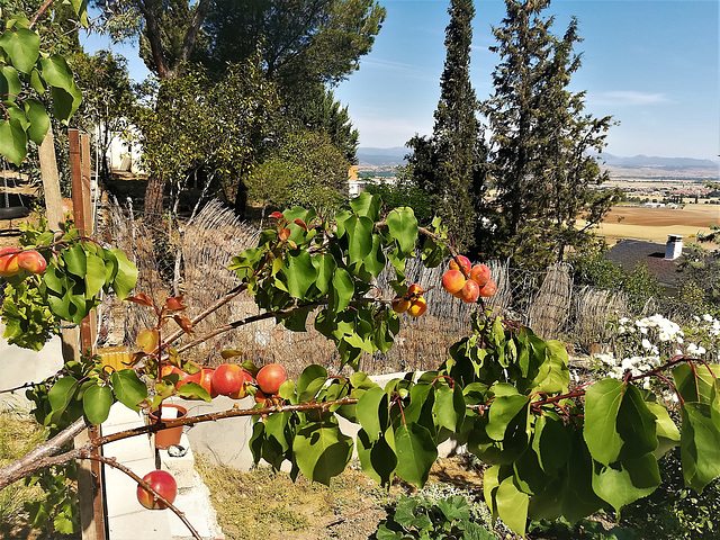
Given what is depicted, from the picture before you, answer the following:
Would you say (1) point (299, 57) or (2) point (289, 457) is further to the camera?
(1) point (299, 57)

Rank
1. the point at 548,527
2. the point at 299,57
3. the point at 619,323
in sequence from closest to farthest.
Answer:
the point at 548,527
the point at 619,323
the point at 299,57

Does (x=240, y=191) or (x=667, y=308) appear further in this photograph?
(x=240, y=191)

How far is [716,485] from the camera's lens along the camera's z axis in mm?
3021

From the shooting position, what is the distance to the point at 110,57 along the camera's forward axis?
884cm

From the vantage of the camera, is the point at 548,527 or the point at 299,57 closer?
the point at 548,527

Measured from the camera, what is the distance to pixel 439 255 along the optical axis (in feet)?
3.61

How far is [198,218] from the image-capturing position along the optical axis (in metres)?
4.90

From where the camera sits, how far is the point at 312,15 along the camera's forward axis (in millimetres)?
12328

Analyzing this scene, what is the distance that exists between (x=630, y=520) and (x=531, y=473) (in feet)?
11.3

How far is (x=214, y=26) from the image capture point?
39.9 ft

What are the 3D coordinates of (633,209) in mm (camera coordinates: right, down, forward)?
(36866, -8100, 64125)

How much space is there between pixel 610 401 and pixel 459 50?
38.3 ft

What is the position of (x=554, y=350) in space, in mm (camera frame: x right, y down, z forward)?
(400, 166, 982)

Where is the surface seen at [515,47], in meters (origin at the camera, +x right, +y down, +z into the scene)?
(3.51, -5.01, 10.74)

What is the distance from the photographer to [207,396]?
0.78m

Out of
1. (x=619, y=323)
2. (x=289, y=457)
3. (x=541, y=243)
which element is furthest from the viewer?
(x=541, y=243)

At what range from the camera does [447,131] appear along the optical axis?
1098 centimetres

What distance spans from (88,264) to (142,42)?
13483 mm

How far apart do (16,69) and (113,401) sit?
0.56 metres

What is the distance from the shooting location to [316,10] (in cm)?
1236

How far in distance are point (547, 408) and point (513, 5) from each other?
11929 millimetres

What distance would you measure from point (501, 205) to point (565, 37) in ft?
12.3
